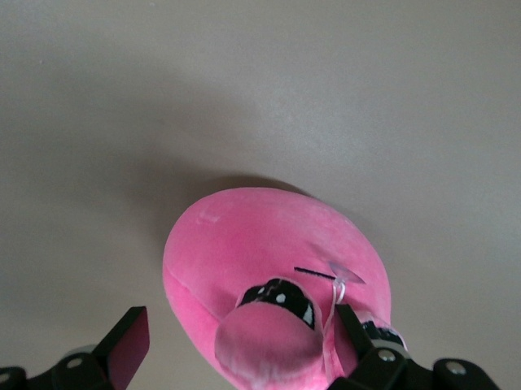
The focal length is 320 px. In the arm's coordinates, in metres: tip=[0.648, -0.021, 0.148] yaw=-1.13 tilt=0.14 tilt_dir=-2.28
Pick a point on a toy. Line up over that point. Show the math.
Toy: at (261, 262)
Where the gripper would land: (241, 310)
Error right in the image ≈ 0.012 m
Error up in the image ≈ 0.015 m
Image right, in the arm's axes = (cos(yaw), sin(yaw)) = (cos(-1.13), sin(-1.13)) = (0.427, -0.904)
Image up, in the arm's axes = (-sin(yaw), cos(yaw)) = (0.904, 0.427)
Move = error right · image right + error up · image up = 0.012 · (0.427, -0.904) + 0.015 · (0.904, 0.427) = (0.019, -0.004) m
New position = tip + move = (0.648, -0.021) + (0.019, -0.004) = (0.667, -0.025) m
Length of the move = √(0.019² + (-0.004)²) = 0.019 m
Lined up to begin with (within 0.02 m)? 0.019 < 0.02, so yes
